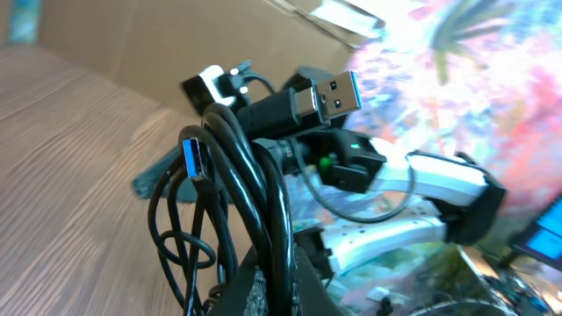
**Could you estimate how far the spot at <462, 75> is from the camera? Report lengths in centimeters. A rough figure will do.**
95 cm

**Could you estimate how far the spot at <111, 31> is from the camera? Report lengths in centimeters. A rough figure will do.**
79 cm

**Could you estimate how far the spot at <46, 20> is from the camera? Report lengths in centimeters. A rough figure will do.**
77 cm

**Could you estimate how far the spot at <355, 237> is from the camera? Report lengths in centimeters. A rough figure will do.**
47 cm

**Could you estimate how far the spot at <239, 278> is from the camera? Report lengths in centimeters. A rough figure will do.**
7 cm

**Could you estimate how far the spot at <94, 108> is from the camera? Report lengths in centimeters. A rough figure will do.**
72 cm

